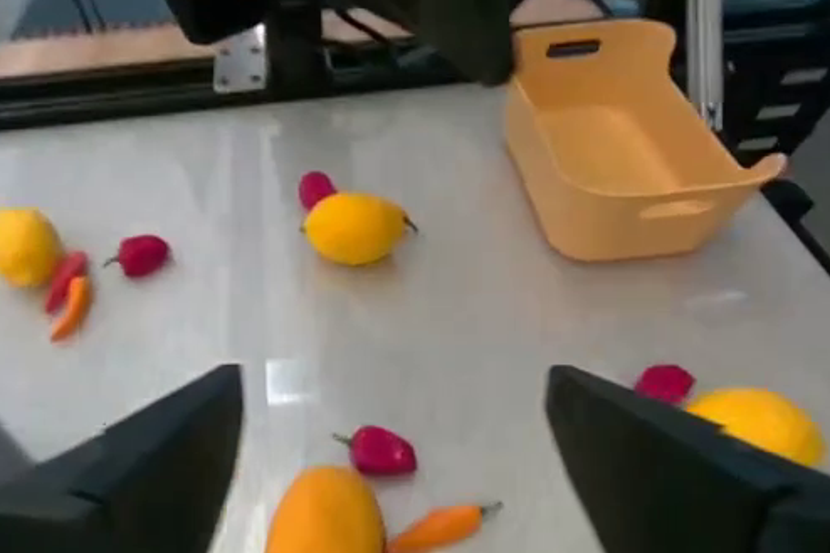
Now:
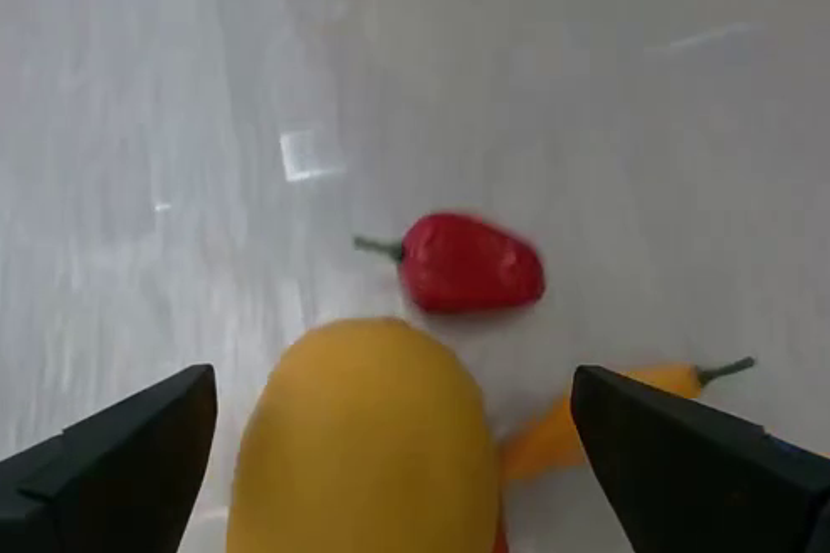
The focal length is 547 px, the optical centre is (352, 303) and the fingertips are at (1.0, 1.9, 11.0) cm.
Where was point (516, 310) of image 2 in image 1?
[404, 475]
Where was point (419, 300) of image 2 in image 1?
[357, 466]
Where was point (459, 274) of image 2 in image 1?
[376, 455]
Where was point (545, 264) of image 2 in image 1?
[416, 454]
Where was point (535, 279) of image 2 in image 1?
[412, 461]
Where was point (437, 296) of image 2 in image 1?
[366, 465]
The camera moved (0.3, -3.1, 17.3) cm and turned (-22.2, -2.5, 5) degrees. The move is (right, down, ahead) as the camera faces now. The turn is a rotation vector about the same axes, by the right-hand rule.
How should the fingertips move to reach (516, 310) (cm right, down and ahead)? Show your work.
Match in image 1: (404, 475)
Lens distortion: small
With the camera's turn undone = (404, 475) rotated by (22.2, 2.5, -5) degrees = (431, 252)
Shift in x = 431 − 516 = -85 px
Pixels from centre = 431 − 352 = 79 px
Depth = (focal length × move right − pixels from centre × move ahead) ÷ shift = (547 × 0.3 − 79 × 17.3) ÷ (-85) = (164.1 − 1366.7) ÷ (-85) = -1202.6 ÷ (-85) = 14.1 cm
Right of the camera = (x − centre x) × depth ÷ focal length = (516 − 352) × 14.1 ÷ 547 = 4.2 cm
Down from the camera = (y − centre y) × depth ÷ focal length = (310 − 303) × 14.1 ÷ 547 = 0.2 cm
From the fingertips = (right, down, depth) − fingertips = (4.2, 0.2, 14.1) − (1.0, 1.9, 11.0) = (3.2, -1.7, 3.1) cm
Would the fingertips close on that exact spot? no
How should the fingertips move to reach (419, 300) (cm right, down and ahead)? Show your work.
Match in image 1: (357, 466)
Lens distortion: small
With the camera's turn undone = (357, 466) rotated by (22.2, 2.5, -5) degrees = (385, 248)
Shift in y = 248 − 300 = -52 px
Pixels from centre = 248 − 303 = -55 px
Depth = (focal length × move down − pixels from centre × move ahead) ÷ shift = (547 × (-3.1) − (-55) × 17.3) ÷ (-52) = (-1695.7 − (-951.5)) ÷ (-52) = -744.2 ÷ (-52) = 14.3 cm
Right of the camera = (x − centre x) × depth ÷ focal length = (419 − 352) × 14.3 ÷ 547 = 1.8 cm
Down from the camera = (y − centre y) × depth ÷ focal length = (300 − 303) × 14.3 ÷ 547 = -0.1 cm
From the fingertips = (right, down, depth) − fingertips = (1.8, -0.1, 14.3) − (1.0, 1.9, 11.0) = (0.8, -2.0, 3.3) cm
Would the fingertips close on that exact spot? no
